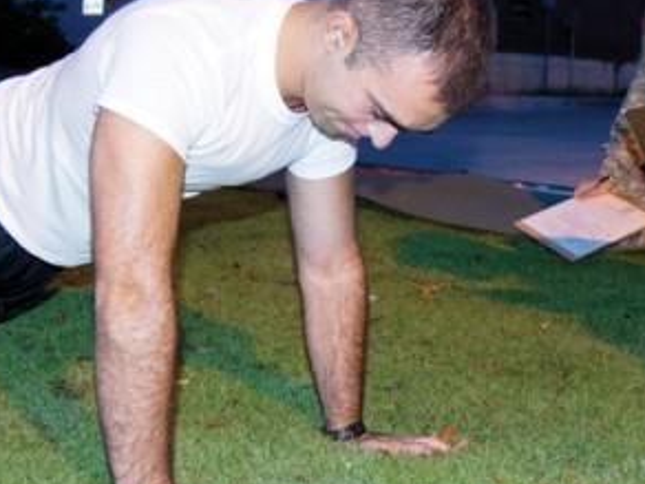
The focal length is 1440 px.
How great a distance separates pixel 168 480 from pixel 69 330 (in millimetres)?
1684

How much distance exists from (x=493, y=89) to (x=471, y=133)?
708 centimetres

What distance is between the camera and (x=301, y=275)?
3.01 m

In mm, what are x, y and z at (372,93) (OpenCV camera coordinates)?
(83, -245, 2384)

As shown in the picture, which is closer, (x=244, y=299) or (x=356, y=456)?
(x=356, y=456)

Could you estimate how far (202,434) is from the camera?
3075 mm

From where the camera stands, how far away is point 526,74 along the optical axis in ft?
67.4

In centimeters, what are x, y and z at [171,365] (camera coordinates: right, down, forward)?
(-25, 20, 237)

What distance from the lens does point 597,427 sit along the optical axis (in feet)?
10.6

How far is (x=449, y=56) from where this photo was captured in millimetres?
2323

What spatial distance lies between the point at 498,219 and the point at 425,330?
1967 mm

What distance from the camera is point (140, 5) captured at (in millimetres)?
2612

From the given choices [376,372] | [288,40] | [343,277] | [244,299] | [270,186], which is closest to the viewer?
[288,40]

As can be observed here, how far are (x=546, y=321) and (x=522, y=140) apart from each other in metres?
7.31

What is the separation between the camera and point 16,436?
3.04 m

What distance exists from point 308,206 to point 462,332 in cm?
141

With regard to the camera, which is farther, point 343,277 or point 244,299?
point 244,299

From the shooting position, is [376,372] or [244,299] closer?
[376,372]

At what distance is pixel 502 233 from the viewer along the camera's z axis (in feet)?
19.6

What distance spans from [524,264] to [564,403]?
2.03m

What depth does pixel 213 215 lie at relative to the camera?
6254mm

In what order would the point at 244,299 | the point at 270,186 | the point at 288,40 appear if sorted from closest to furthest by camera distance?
the point at 288,40, the point at 244,299, the point at 270,186

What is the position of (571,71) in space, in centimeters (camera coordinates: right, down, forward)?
(376, -257, 2163)
